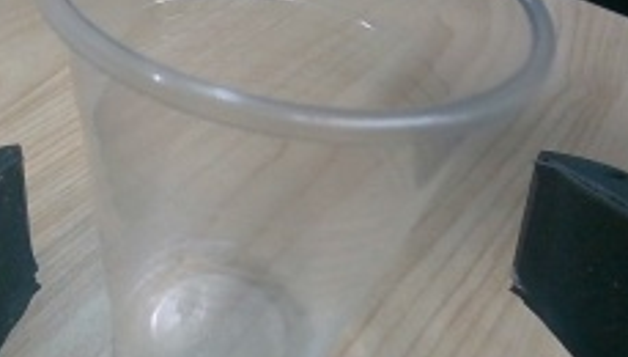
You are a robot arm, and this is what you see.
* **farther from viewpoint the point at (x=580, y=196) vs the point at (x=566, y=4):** the point at (x=566, y=4)
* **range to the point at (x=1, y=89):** 18.8 centimeters
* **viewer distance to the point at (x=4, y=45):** 20.5 centimeters
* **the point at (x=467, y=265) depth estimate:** 18.2 centimeters
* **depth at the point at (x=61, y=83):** 19.8 centimeters
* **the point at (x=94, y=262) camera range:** 14.9 centimeters
